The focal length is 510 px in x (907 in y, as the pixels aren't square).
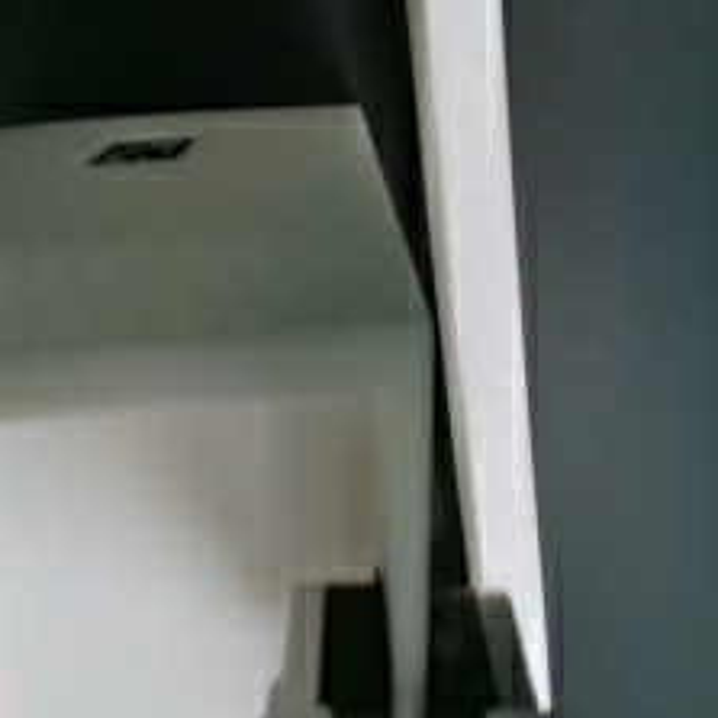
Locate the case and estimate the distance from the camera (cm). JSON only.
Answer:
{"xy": [474, 323], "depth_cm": 15.9}

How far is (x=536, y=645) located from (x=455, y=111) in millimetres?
113

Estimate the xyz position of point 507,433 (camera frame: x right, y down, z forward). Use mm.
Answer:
(49, 14, 167)

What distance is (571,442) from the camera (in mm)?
204

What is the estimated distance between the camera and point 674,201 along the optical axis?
7.36 inches

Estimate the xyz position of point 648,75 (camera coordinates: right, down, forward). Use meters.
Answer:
(0.101, -0.056, 0.177)

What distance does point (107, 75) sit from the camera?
161mm

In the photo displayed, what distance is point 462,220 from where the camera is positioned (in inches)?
5.97

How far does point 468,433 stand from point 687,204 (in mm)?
99

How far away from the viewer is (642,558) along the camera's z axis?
0.717 feet

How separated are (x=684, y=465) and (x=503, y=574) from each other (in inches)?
3.61

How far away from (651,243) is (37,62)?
8.40 inches

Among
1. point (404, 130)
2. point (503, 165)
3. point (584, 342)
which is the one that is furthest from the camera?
point (584, 342)

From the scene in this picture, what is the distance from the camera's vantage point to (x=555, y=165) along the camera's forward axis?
0.18 meters

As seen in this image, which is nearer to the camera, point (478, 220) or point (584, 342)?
point (478, 220)

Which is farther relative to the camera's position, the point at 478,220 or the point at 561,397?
the point at 561,397

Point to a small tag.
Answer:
(143, 152)

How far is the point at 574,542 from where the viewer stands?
0.700ft

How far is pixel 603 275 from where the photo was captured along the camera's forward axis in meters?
0.19
